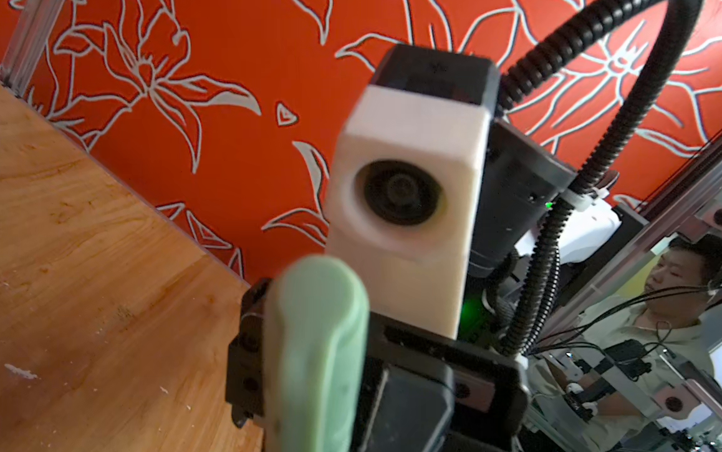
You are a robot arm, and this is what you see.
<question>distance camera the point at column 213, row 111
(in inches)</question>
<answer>It's about 28.7in away.</answer>
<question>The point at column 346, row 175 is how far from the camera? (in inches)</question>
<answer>Roughly 5.0in.</answer>
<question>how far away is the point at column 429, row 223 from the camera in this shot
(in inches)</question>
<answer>I'd say 5.1in.</answer>
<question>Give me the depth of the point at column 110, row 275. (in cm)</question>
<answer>51.0cm, roughly.</answer>
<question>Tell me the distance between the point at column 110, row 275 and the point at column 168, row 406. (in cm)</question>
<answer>Roughly 19.0cm in a straight line.</answer>
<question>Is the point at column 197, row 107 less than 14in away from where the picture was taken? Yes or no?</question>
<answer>no</answer>
